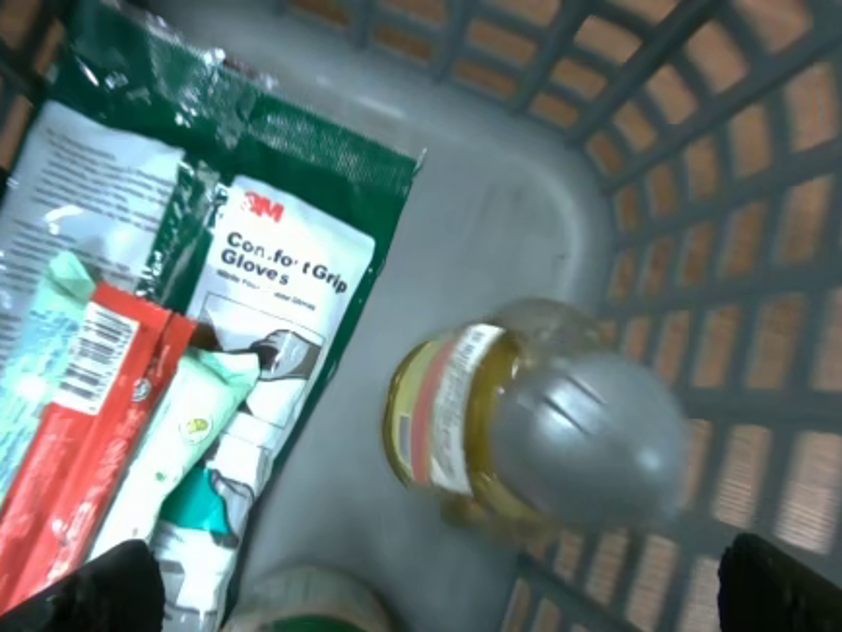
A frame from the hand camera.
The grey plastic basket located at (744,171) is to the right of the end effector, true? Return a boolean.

true

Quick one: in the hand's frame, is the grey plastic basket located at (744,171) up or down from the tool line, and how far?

The up/down offset of the grey plastic basket located at (744,171) from the tool axis, in the end effector's frame, is 0.037 m up.

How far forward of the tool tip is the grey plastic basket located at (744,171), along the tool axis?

The grey plastic basket located at (744,171) is 0.128 m ahead.

